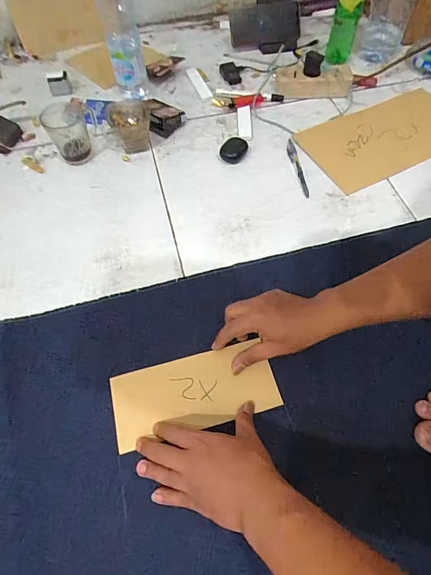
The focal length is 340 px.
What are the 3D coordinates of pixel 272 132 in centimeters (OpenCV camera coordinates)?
(11.4, -31.1, 69.2)

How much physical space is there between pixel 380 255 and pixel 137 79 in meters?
0.60

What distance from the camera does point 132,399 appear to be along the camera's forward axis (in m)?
0.44

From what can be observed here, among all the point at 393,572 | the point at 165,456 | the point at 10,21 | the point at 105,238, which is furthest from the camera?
the point at 10,21

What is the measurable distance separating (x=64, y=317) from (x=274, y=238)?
34.3 centimetres

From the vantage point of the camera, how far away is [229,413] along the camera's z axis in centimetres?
43.1

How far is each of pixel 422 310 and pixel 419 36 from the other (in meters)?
0.84

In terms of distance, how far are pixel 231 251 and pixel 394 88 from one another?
1.873 feet

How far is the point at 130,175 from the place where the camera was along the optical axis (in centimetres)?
64.9

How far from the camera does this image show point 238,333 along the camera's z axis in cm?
43.2

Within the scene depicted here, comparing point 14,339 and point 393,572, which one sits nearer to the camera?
point 393,572

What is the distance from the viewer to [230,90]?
76.1cm

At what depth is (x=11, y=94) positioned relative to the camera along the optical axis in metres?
0.77

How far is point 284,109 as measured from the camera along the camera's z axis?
2.402 ft

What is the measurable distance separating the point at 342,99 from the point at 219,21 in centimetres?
45.3

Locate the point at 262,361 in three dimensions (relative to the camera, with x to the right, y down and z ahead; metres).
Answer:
(0.061, 0.096, 0.451)

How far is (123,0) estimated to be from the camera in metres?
0.64

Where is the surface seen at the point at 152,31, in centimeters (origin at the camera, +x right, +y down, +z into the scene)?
(-17.1, -69.8, 94.0)

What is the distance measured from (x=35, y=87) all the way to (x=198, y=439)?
850 mm

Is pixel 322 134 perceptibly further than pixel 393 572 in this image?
Yes

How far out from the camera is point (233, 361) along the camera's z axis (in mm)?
452

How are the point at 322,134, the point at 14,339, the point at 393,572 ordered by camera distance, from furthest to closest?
1. the point at 322,134
2. the point at 14,339
3. the point at 393,572
